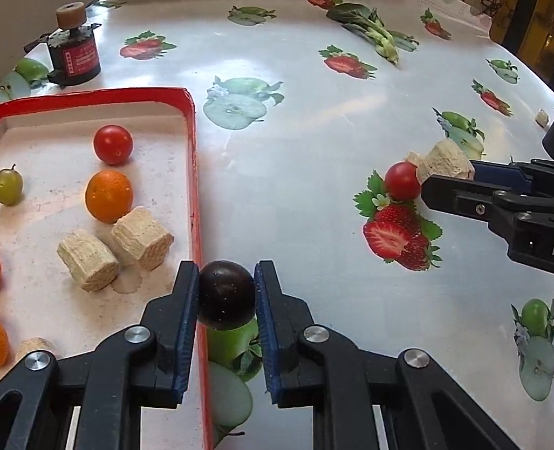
closer to camera: the red tray at x=193, y=177 or the dark plum at x=226, y=299?
Closer: the dark plum
How far is the tomato at x=113, y=143 from where the picture was taken?
The camera is 222 mm from the tomato at x=113, y=143.
From the camera's point of view, is the green grape at x=7, y=186 more than 100 mm away? (yes/no)
Yes.
How far is the spot at x=173, y=107 from me, looking through this camera?
Depth: 276 mm.
Give the depth of the spot at x=85, y=234 relative to the camera.
The depth is 178 mm.
Need depth of the spot at x=18, y=267 from the camera.
That's 175 mm.
Please report the distance between the lens and the spot at x=137, y=38.
Depth: 379 mm.
